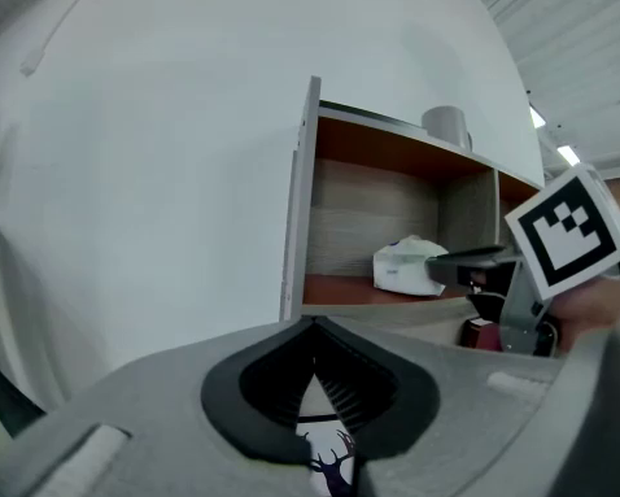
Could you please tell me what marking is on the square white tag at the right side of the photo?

A black-and-white pixelated marker pattern

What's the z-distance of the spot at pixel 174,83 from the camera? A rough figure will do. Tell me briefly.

Somewhere near 258 millimetres.

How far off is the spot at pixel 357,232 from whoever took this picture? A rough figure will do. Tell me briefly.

Looks like 339 millimetres.

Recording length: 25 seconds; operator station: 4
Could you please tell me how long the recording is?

25 seconds

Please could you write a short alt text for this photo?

Gripper view of a wall cabinet holding a white pack

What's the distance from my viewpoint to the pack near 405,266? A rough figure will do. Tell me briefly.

Maybe 243 millimetres.

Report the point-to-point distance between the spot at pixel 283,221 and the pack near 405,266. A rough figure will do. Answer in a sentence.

The distance is about 196 millimetres.

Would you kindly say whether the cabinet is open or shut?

The cabinet is open, with its inside in view.

